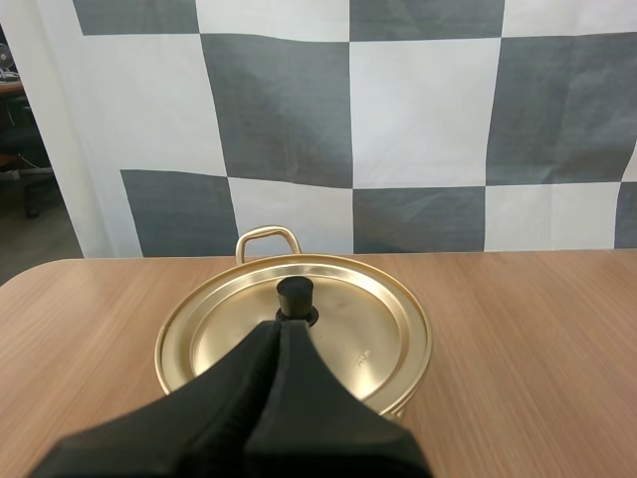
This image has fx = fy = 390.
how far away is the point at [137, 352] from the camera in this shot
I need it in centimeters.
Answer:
33.2
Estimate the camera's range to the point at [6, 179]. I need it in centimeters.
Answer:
281.3
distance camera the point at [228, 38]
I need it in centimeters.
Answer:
40.4
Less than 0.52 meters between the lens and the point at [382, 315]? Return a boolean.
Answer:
true
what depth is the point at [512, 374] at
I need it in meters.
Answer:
0.297
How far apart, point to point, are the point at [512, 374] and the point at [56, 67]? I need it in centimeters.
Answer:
57.6
